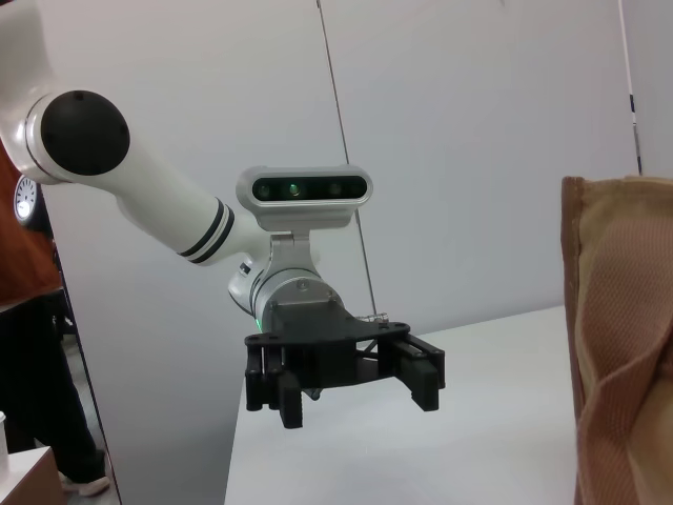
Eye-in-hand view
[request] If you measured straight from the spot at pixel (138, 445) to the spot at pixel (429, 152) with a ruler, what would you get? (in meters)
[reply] Estimated: 0.554 m.
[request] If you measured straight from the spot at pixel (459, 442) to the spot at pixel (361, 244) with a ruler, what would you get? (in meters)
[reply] Estimated: 0.373 m.
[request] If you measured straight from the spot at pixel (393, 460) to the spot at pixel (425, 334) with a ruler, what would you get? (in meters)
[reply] Estimated: 0.360 m.
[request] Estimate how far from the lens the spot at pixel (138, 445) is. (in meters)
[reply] The spot at pixel (138, 445) sits about 0.855 m away.
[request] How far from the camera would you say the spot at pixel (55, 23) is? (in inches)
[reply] Estimated at 30.8 in.
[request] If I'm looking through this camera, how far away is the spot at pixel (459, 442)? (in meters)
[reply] It's 0.544 m away.
